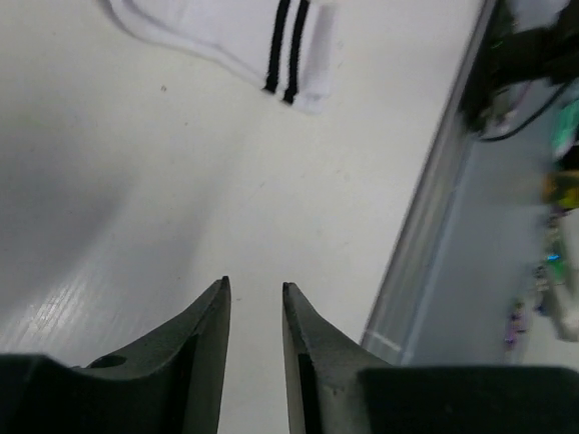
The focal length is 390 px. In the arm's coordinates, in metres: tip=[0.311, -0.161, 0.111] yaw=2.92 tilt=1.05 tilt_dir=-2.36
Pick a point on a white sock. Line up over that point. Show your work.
White sock: at (275, 42)
Going straight down, the gripper lands at: (142, 264)
Offset right in the picture ~ 0.092 m
Offset up in the picture ~ 0.147 m
Picture right, in the arm's axes = (cos(yaw), sin(yaw)) = (cos(2.92), sin(2.92)) = (-0.976, 0.220)
Picture up, in the arm's axes = (-sin(yaw), cos(yaw)) = (-0.220, -0.976)
Move = offset right * picture right + offset up * picture up = 0.092 * (-0.976, 0.220) + 0.147 * (-0.220, -0.976) = (-0.122, -0.123) m
Goal = tip + move = (0.311, -0.161) + (-0.122, -0.123) = (0.189, -0.284) m
Distance to move = sqrt((-0.122)**2 + (-0.123)**2) = 0.173 m
Lined up to begin with (within 0.02 m)? 0.173 >= 0.02, so no
